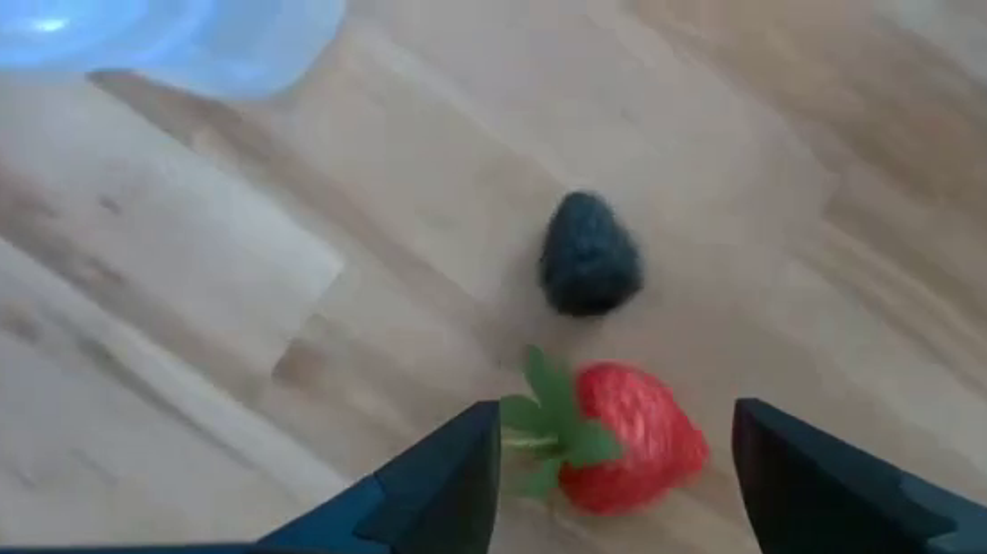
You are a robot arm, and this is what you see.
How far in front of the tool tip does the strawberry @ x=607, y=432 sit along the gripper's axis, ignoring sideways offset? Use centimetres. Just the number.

1.6

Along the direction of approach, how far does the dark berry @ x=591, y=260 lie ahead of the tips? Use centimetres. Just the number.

2.3

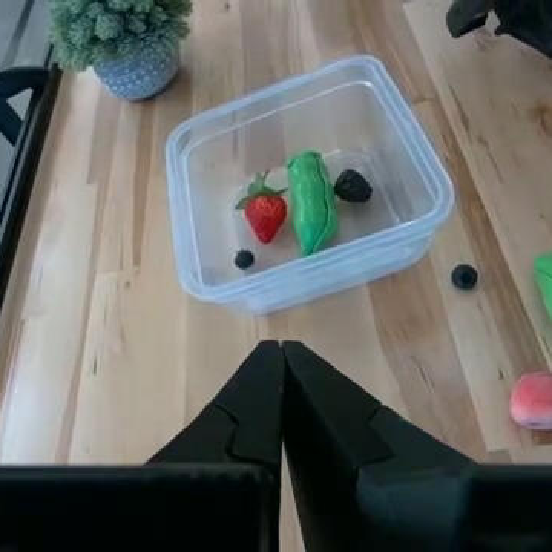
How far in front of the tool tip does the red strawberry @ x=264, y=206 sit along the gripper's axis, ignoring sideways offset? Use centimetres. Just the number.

26.7

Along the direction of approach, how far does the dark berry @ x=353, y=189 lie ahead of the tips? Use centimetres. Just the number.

26.4

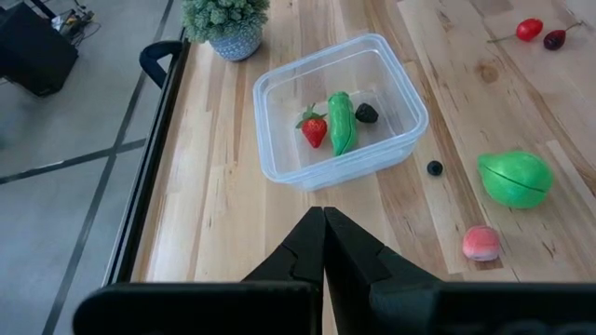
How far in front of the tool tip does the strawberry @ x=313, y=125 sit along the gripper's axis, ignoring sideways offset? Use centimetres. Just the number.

26.7

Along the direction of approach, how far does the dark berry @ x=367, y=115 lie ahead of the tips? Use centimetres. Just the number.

26.4

